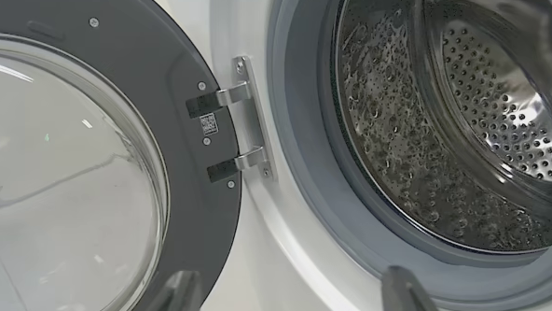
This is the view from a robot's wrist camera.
From where the camera is, is point column 10, row 218 the more distant one compared to point column 448, row 7? Answer: no
Tell me how far into the scene point column 549, row 139 sits, measured from the camera. Answer: about 647 mm
What's the camera depth reading for point column 149, row 113? Answer: about 467 mm
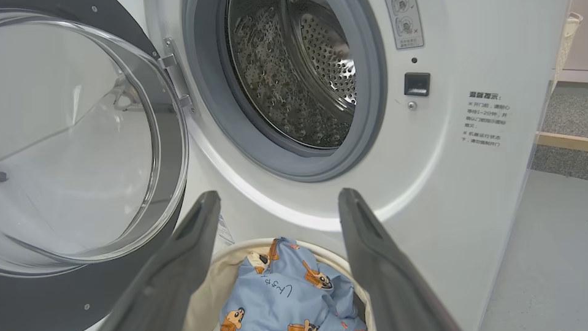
From where the camera is, is point column 438, row 38 the more distant one compared to point column 247, row 228? Answer: no
Tell me how far into the scene point column 541, row 89 sits, measured from the camera. Answer: about 226 mm
What's the camera depth reading for point column 515, row 171? Answer: about 269 mm
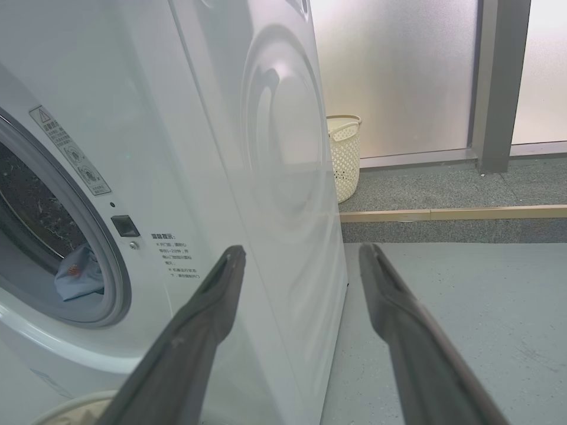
From where the camera is, is point column 9, row 45 the more distant one compared to point column 218, row 398? Answer: no
Tell me how far into the scene point column 391, row 170 sits, measured from the camera. Answer: about 1143 mm
What's the camera depth reading for point column 55, row 96? Answer: about 210 mm
